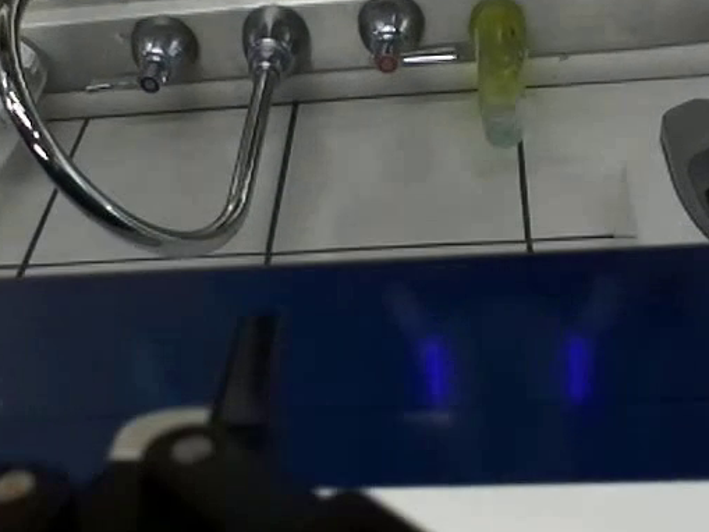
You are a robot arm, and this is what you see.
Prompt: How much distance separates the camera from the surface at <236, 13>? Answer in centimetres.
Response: The depth is 87.9 cm.

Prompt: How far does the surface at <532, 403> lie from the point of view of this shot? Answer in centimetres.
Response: That's 23.9 cm.

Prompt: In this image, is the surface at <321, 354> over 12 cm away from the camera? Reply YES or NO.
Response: YES.

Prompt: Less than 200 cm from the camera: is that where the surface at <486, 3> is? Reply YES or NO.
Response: YES.

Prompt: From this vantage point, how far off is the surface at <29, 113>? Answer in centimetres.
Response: Estimated at 59.3 cm.

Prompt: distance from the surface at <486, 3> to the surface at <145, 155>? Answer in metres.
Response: About 0.334 m apart.

